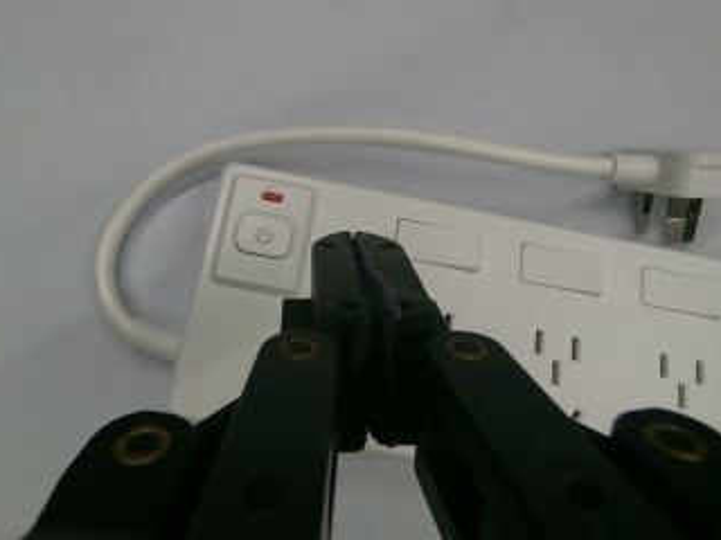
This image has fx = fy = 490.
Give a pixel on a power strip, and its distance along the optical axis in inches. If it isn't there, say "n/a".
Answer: column 562, row 304, 6.7 inches
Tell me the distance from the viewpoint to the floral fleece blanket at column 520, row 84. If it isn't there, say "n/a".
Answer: n/a
